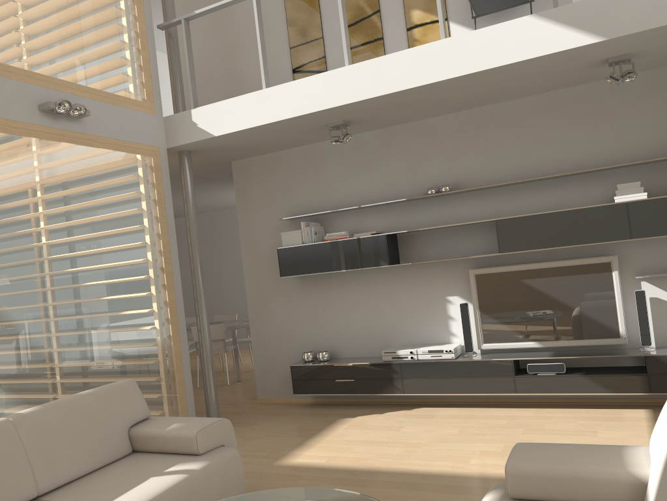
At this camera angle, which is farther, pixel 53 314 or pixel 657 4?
pixel 53 314

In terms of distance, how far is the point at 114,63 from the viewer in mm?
5007

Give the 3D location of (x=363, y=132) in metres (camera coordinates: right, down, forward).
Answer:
(0.29, -1.18, 5.75)

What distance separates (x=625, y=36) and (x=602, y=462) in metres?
2.88

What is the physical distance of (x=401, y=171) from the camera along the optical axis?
5.62 m

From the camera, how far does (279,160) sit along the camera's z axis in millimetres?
6217

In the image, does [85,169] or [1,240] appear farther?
[85,169]

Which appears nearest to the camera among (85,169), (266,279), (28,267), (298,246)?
(28,267)

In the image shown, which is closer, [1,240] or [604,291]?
[1,240]

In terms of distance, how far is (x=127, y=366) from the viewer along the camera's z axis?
4.77 meters

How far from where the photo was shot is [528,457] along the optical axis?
7.66 feet

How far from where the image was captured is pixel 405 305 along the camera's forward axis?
565cm

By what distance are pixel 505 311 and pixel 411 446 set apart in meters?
1.54

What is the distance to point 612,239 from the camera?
4.56 m

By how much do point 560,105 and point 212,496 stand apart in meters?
4.10

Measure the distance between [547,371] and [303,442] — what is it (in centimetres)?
212

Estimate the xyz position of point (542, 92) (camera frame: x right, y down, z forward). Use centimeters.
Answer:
(181, -137, 499)

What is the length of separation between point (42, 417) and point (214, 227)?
8.32m

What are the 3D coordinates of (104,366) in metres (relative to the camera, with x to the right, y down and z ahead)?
(-1.81, 0.91, 4.56)

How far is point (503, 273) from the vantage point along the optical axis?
5.14 meters

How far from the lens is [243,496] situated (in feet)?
9.20

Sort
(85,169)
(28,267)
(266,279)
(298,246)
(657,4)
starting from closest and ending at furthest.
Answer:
(657,4) < (28,267) < (85,169) < (298,246) < (266,279)

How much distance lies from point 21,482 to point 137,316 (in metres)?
2.13
